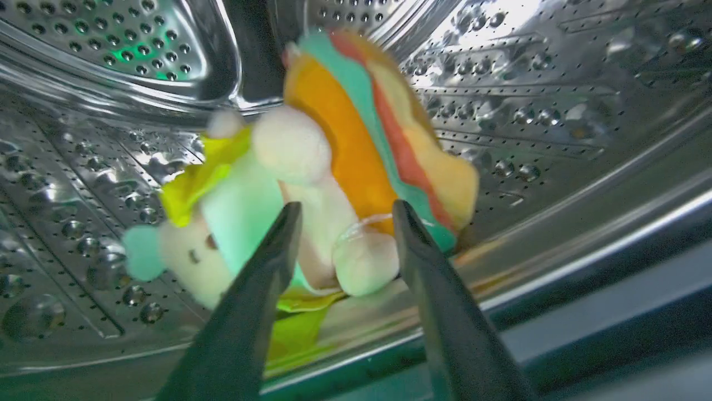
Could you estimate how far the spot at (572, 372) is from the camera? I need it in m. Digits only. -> 0.078
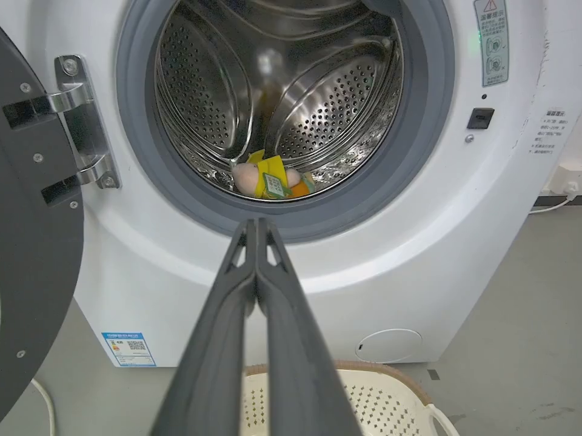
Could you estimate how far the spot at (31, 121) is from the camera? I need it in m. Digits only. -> 0.222
